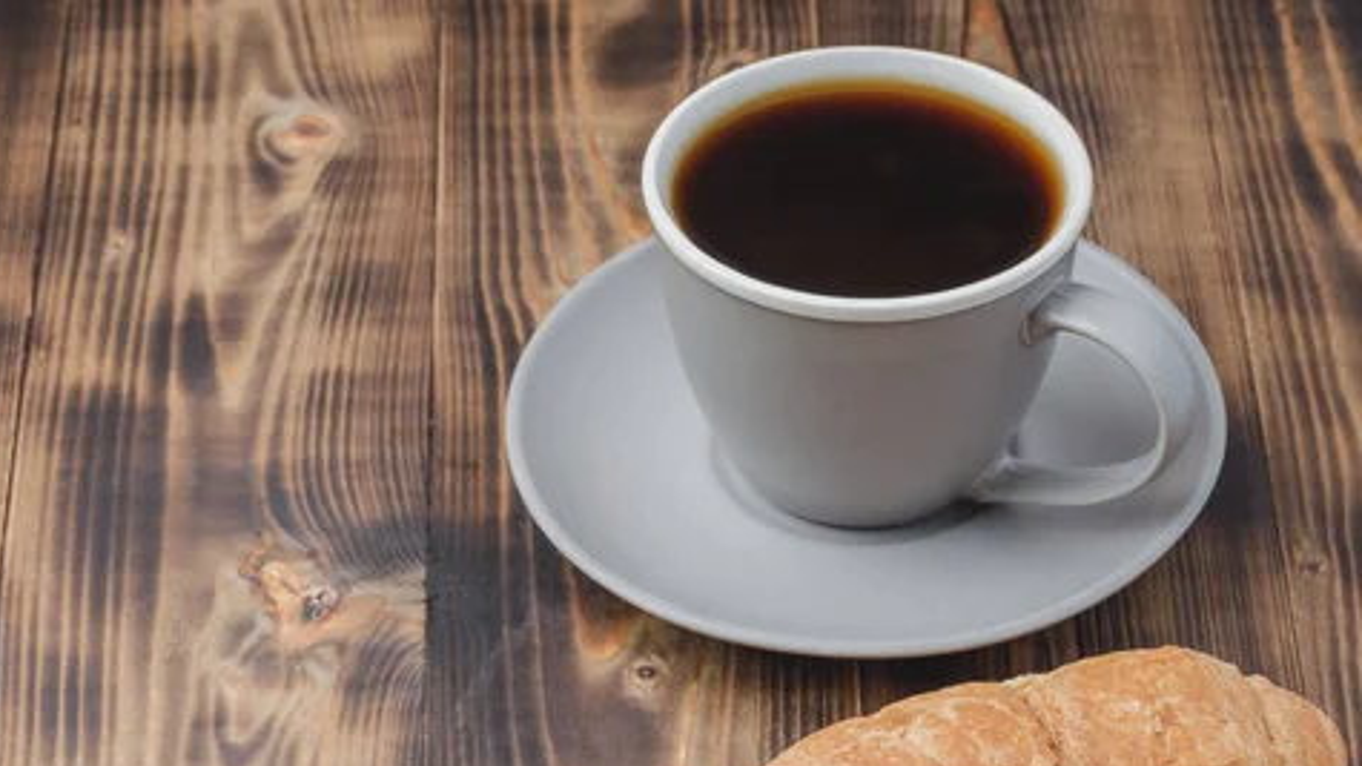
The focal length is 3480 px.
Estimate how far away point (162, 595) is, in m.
0.728
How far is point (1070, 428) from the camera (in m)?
0.723
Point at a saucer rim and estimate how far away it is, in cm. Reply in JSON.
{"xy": [867, 646], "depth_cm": 66.7}
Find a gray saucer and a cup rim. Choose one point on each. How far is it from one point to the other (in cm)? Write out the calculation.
Gray saucer: at (812, 575), depth ≈ 69.6 cm
Cup rim: at (858, 305), depth ≈ 64.8 cm
Offset across the image ≈ 5.0 cm
Depth offset = 69.6 - 64.8 = 4.8 cm
Straight-line distance = sqrt(offset across the image^2 + depth offset^2) = sqrt(5.0^2 + 4.8^2) = 6.9 cm
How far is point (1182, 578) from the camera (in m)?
0.716
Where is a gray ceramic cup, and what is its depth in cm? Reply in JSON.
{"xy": [904, 354], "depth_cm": 65.6}
